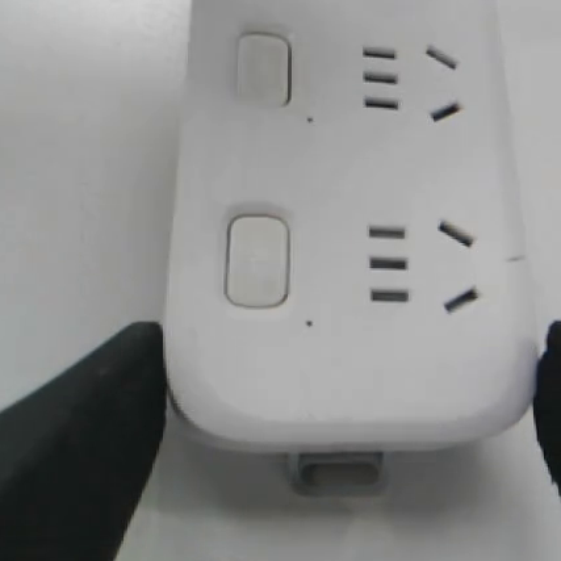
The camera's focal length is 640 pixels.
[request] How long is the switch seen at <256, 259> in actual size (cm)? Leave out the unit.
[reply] 1.6
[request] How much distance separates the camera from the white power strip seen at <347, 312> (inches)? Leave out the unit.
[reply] 4.2
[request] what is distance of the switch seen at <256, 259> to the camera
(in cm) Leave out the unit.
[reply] 10.8
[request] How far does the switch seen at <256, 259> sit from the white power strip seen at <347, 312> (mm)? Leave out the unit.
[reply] 17
